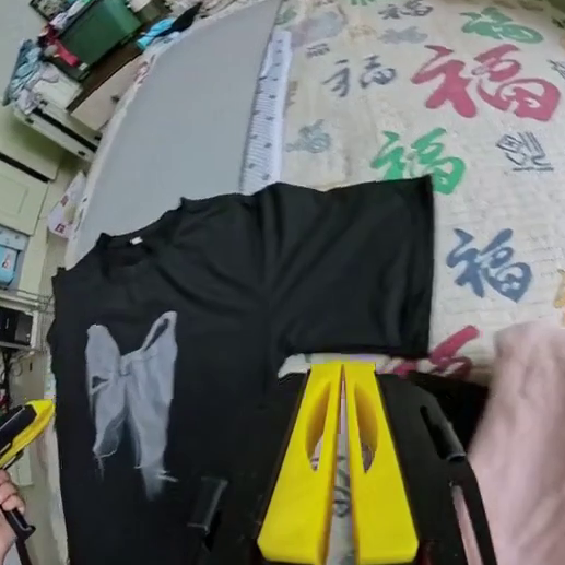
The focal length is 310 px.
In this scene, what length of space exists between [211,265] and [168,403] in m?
0.174

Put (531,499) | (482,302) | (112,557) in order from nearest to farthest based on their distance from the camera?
1. (531,499)
2. (482,302)
3. (112,557)

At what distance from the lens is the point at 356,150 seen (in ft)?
1.193

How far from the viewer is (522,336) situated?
14.9cm

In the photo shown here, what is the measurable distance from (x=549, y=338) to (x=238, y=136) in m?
0.474

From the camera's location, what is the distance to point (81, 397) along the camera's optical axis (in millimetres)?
442

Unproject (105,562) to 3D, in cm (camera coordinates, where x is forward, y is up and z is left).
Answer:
(32.3, -41.1, 32.4)

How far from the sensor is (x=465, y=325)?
239 mm

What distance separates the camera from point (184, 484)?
30.4 cm

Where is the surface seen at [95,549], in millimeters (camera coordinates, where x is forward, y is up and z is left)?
(340, -400, 347)

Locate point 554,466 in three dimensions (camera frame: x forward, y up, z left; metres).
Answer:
(0.099, -0.089, -0.144)

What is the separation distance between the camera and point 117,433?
37.7 cm

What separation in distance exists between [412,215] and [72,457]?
24.53 inches

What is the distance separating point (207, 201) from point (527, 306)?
1.292 ft

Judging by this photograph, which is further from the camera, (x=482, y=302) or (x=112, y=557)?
(x=112, y=557)

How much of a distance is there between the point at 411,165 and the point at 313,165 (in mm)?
121

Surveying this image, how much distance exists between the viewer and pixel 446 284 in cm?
25.9

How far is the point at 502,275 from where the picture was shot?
9.38 inches

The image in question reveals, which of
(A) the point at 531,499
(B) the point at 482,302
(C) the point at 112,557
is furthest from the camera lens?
(C) the point at 112,557

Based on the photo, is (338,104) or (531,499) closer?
(531,499)

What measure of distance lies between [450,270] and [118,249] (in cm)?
48.5

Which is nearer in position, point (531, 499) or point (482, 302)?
point (531, 499)

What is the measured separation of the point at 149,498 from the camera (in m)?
0.320
